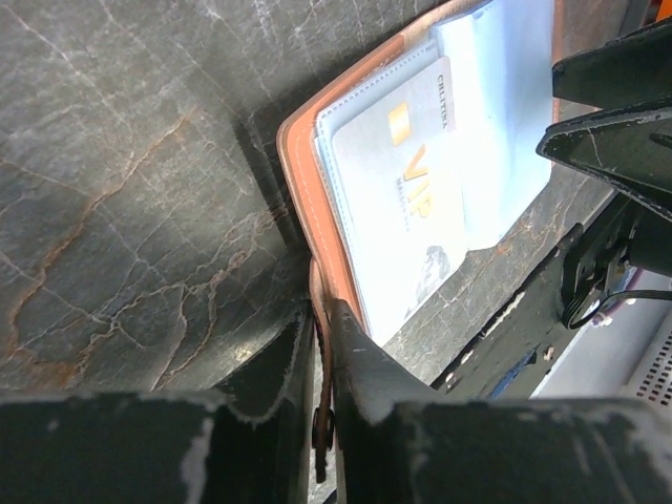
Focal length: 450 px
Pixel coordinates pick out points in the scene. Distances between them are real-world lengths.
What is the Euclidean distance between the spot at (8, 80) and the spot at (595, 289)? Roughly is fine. Around 15 in
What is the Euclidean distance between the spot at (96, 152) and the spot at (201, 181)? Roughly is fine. Around 1 in
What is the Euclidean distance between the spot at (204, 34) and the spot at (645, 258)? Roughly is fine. Around 14 in
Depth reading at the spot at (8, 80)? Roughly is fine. Around 3 in
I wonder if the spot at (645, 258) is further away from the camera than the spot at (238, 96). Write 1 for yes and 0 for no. 1
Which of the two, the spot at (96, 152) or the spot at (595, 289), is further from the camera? The spot at (595, 289)
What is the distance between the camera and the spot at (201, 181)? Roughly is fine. Around 4 in
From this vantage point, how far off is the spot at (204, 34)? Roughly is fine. Around 4 in
